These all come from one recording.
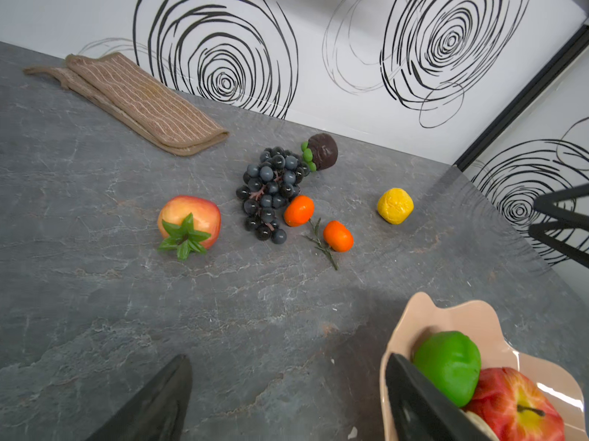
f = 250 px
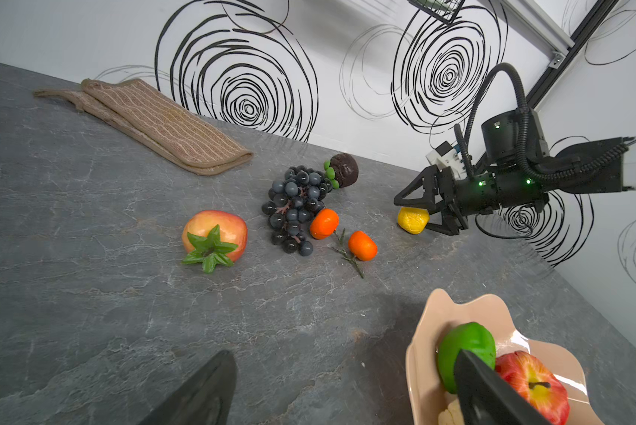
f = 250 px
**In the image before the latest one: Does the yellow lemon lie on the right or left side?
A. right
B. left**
A.

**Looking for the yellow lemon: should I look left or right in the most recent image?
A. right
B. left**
A.

